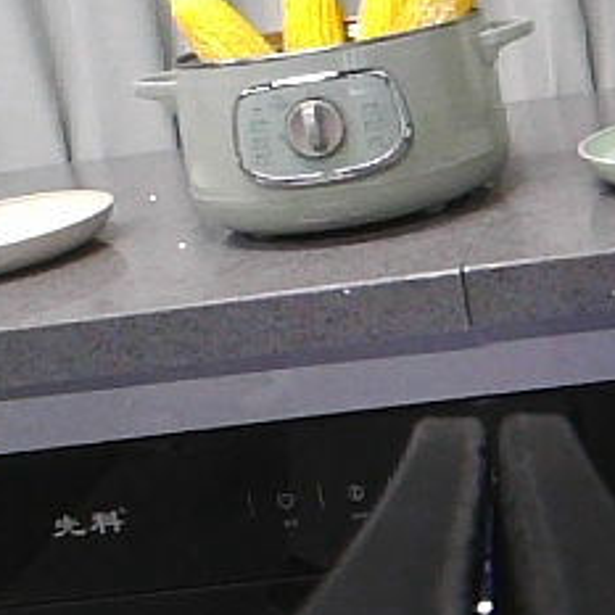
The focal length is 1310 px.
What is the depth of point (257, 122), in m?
0.90
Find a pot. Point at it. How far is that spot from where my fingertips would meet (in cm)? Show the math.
Where the fingertips would meet: at (497, 514), depth: about 12.0 cm
Pot: at (384, 128), depth: about 89.7 cm
Forward = object depth - fingertip depth = 89.7 - 12.0 = 77.7 cm
Right of the fingertips: about -7.7 cm
Down from the fingertips: about -7.0 cm
Total distance = sqrt(forward^2 + right^2 + down^2) = sqrt(77.7^2 + (-7.7)^2 + (-7.0)^2) = 78.4 cm
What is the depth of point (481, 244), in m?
0.86
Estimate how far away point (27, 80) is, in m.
1.48
